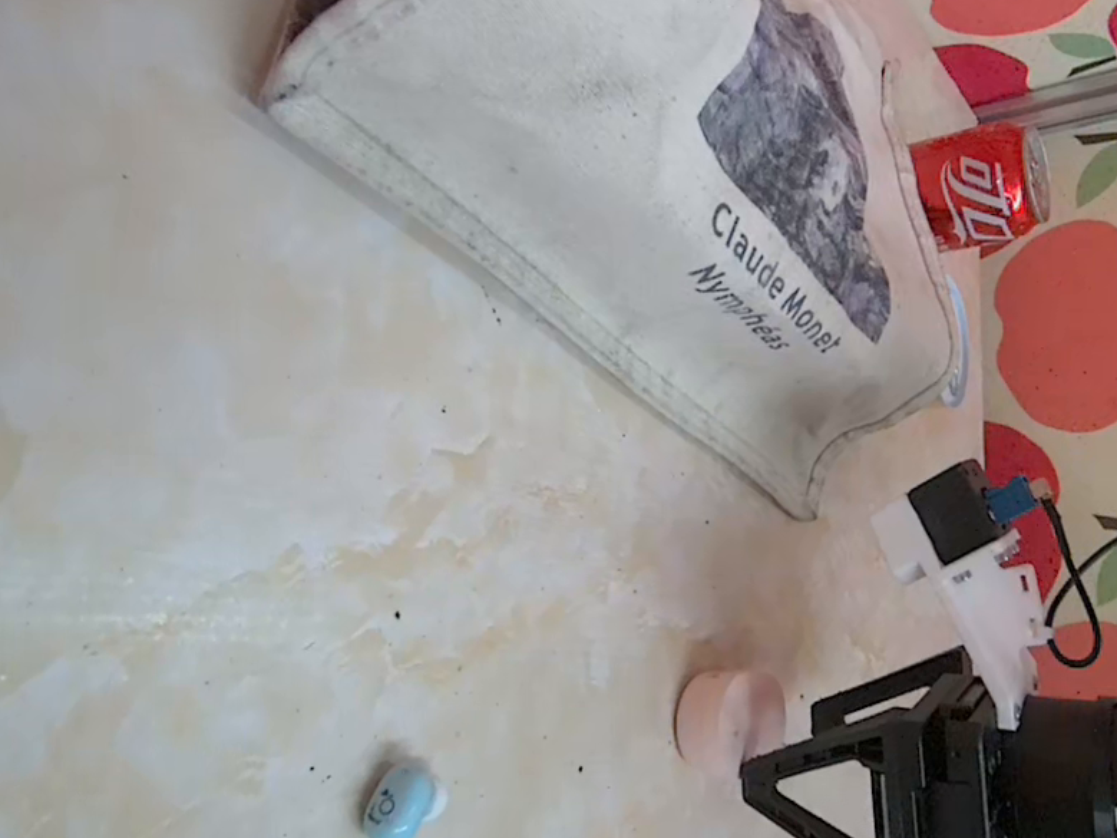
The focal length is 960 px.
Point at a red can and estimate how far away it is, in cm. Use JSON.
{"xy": [984, 168], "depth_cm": 55.0}
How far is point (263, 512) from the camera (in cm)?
25.5
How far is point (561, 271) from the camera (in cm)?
34.3
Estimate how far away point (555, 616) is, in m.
0.35
